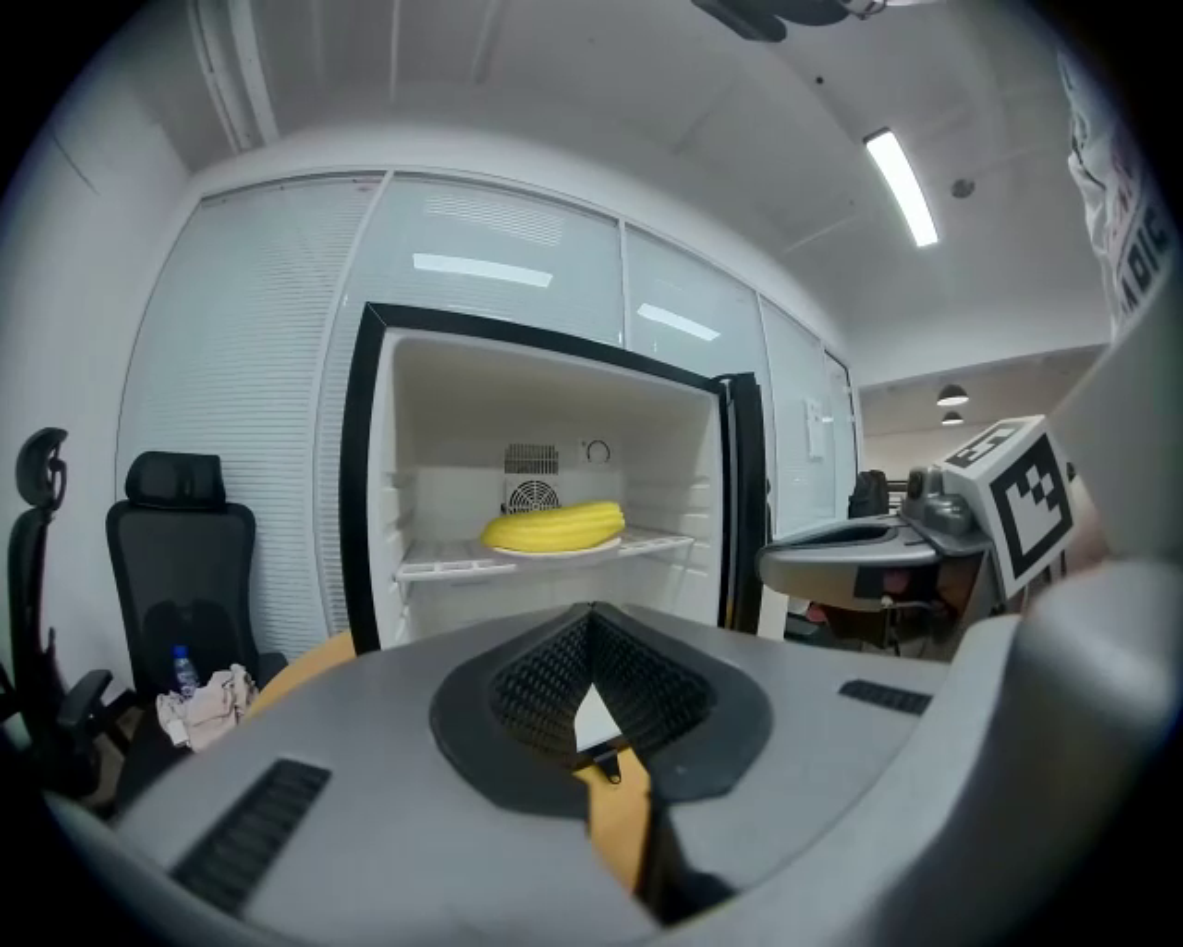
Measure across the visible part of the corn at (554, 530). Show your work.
Real span ≈ 15.0 cm
Endpoints: (483, 542), (624, 520)
Span in the image = √((624 - 483)² + (542 - 520)²) = 143 px
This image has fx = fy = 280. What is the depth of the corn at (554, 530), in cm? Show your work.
Depth = focal length × real span / span in the image = 280 × 15.0 / 143 = 29.4 cm
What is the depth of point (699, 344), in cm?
127.0
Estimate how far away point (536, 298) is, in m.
0.92
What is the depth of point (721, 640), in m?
0.07
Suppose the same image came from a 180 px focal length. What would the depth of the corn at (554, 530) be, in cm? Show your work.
Depth = focal length × real span / span in the image = 180 × 15.0 / 143 = 18.9 cm
